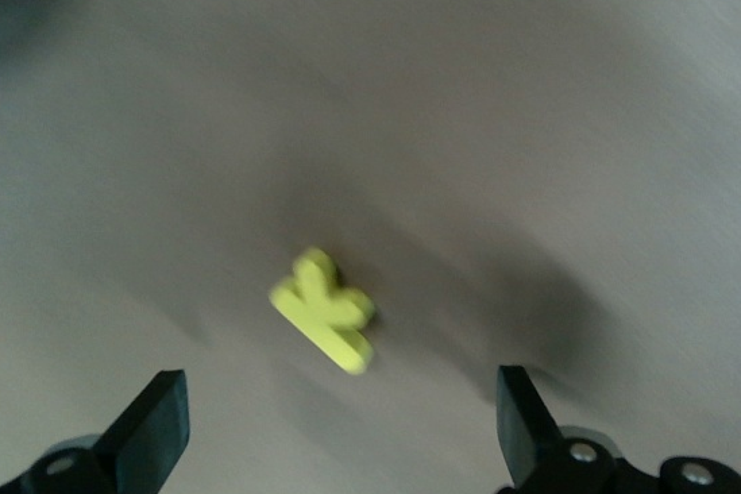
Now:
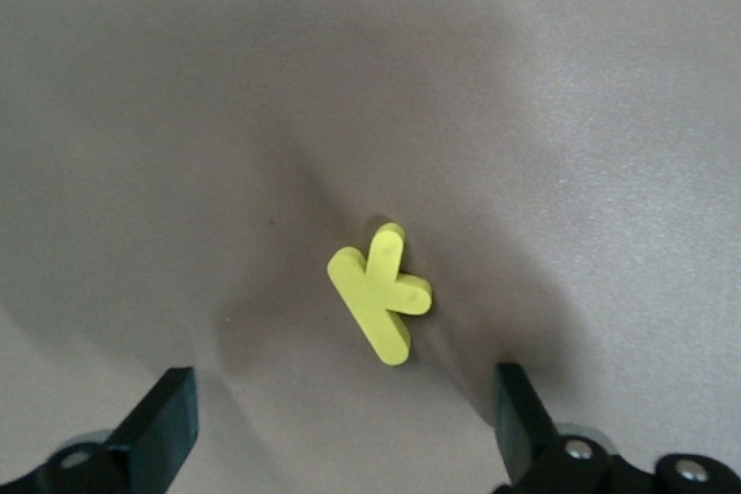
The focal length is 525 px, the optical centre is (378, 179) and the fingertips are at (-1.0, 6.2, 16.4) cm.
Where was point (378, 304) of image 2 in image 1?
[322, 321]
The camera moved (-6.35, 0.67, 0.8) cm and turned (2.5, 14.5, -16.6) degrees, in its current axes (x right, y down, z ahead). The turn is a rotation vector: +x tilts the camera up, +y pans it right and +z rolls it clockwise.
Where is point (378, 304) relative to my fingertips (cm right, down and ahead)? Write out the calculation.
Match in image 1: (322, 321)
Lens distortion: small
With the camera's turn undone = (322, 321) rotated by (-2.5, -14.5, 16.6) degrees = (135, 313)
Parallax in x = 135 - 378 = -243 px
Pixels from centre = 135 - 378 = -243 px
Depth = (focal length × move right - pixels from centre × move ahead) / parallax = (525 × (-6.35) - (-243) × 0.8) / (-243) = (-3333.75 - (-194.4)) / (-243) = -3139.35 / (-243) = 12.9 cm
Right of the camera = (x - centre x) × depth / focal length = (378 - 378) × 12.9 / 525 = 0.0 cm
Down from the camera = (y - centre y) × depth / focal length = (304 - 179) × 12.9 / 525 = 3.1 cm
Offset = (right, down, depth) - fingertips = (0.0, 3.1, 12.9) - (-1.0, 6.2, 16.4) = (1.0, -3.1, -3.5) cm
Between the fingers? no
